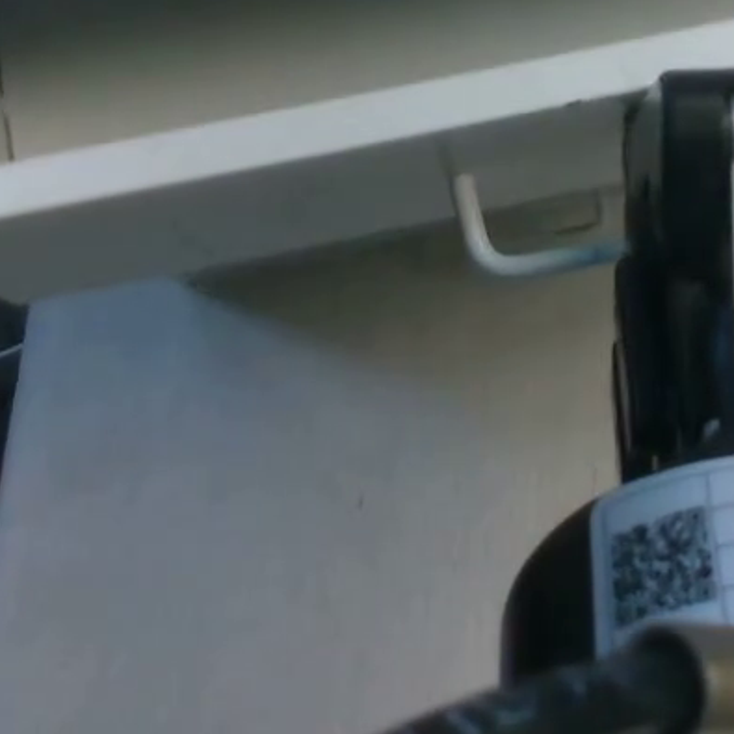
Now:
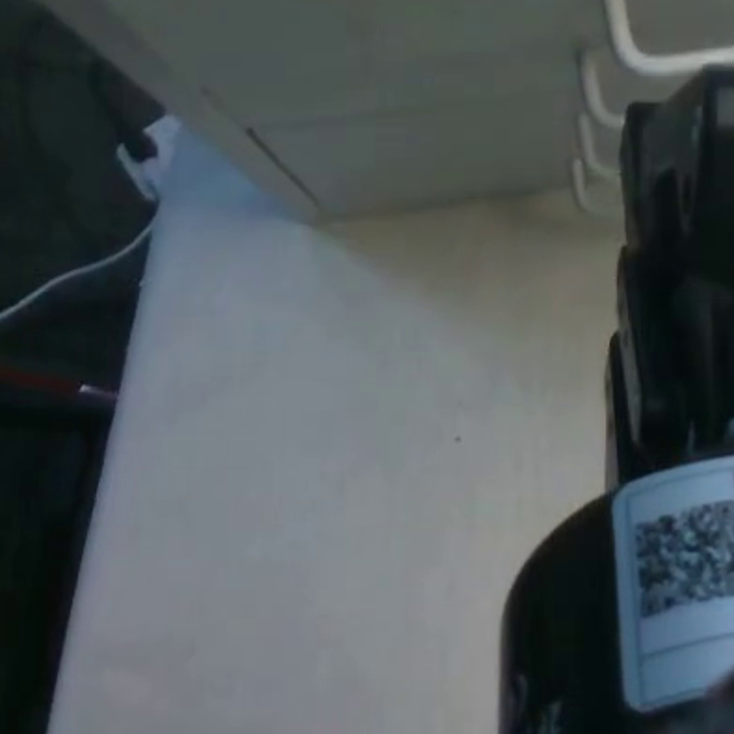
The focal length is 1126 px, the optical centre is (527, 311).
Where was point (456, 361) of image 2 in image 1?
[356, 418]
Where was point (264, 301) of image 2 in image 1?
[149, 370]
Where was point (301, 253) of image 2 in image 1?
[186, 316]
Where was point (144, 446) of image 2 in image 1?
[26, 534]
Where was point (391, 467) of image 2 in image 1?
[293, 536]
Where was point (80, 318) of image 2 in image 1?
[2, 406]
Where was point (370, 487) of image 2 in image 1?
[272, 559]
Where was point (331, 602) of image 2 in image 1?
[236, 687]
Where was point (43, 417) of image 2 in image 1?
out of view
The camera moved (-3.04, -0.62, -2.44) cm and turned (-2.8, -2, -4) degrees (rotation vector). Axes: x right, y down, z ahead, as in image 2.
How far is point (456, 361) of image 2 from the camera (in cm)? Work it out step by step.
In image 1: (356, 418)
Lens distortion: small
Corrected for the turn = (356, 418) rotated by (2.8, 2, 4) degrees = (391, 352)
Disparity in x = 391 - 456 = -65 px
Pixels from centre = 391 - 527 = -136 px
Depth = (focal length * move right - pixels from centre * move ahead) / disparity = (1126 * (-3.04) - (-136) * (-2.44)) / (-65) = (-3423.04 - 331.84) / (-65) = -3754.88 / (-65) = 57.8 cm
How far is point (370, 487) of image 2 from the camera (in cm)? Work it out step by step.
In image 1: (272, 559)
Lens distortion: small
Corrected for the turn = (272, 559) rotated by (2.8, 2, 4) degrees = (301, 484)
Disparity in x = 301 - 370 = -69 px
Pixels from centre = 301 - 527 = -226 px
Depth = (focal length * move right - pixels from centre * move ahead) / disparity = (1126 * (-3.04) - (-226) * (-2.44)) / (-69) = (-3423.04 - 551.44) / (-69) = -3974.48 / (-69) = 57.6 cm
